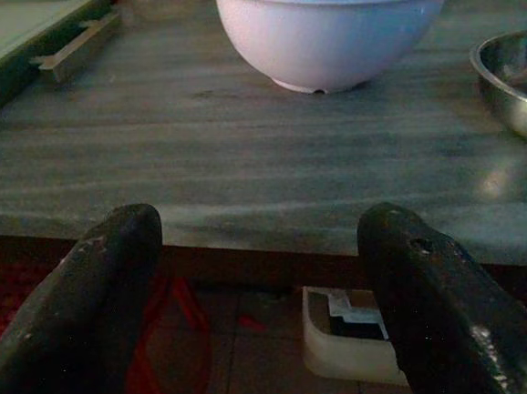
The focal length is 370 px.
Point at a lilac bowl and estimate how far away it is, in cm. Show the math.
Pixel: (326, 32)
Endpoints: (230, 39), (419, 39)
Apparent size = 419 - 230 = 189 px
Physical size ≈ 11.2 cm
Depth = focal length * physical size / apparent size = 370 * 11.2 / 189 = 21.9 cm
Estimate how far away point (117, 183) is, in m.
0.184
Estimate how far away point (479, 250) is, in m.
0.154
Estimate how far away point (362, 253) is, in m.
0.097
